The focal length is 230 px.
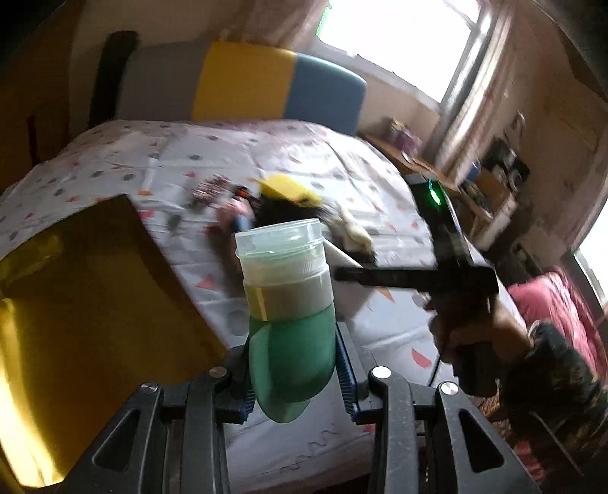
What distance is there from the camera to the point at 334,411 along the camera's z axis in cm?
19.4

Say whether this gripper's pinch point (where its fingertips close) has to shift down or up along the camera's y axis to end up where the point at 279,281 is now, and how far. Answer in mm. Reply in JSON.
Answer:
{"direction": "up", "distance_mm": 29}

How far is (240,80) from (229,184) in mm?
666

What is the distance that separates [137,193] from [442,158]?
5.983 feet

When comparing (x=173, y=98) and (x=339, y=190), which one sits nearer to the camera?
(x=339, y=190)

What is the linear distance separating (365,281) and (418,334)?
17.5 cm

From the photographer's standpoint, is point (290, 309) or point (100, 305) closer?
point (290, 309)

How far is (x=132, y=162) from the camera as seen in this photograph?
0.38m

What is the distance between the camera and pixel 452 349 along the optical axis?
0.17m

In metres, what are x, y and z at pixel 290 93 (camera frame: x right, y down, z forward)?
(-0.035, -0.724, 0.789)

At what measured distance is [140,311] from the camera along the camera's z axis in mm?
201

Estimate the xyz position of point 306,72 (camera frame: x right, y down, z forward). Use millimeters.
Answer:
(31, -820, 745)

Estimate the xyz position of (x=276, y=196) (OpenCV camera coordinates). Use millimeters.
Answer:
(-38, -118, 390)

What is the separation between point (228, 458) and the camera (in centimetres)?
13.8

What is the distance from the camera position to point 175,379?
17.1 centimetres

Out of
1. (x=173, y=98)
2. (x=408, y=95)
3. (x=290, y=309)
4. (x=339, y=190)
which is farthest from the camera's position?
(x=408, y=95)

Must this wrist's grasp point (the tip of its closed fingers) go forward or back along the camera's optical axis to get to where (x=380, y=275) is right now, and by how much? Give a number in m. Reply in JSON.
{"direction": "forward", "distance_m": 0.056}

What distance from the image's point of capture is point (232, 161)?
0.49 metres

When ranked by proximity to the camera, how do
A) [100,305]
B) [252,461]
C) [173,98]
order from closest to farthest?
1. [252,461]
2. [100,305]
3. [173,98]

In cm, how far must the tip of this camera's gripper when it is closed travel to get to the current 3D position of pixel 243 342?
11.2

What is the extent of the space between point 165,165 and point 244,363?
0.48m

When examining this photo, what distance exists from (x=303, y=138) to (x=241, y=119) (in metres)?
0.33

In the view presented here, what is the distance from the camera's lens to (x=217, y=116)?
30.47 inches

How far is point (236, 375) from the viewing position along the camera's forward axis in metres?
0.08

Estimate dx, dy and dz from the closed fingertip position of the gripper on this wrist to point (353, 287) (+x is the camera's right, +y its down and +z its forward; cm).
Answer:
(6.4, -0.9, 13.5)

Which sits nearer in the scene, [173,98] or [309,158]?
[309,158]

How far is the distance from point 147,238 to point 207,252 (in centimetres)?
8.3
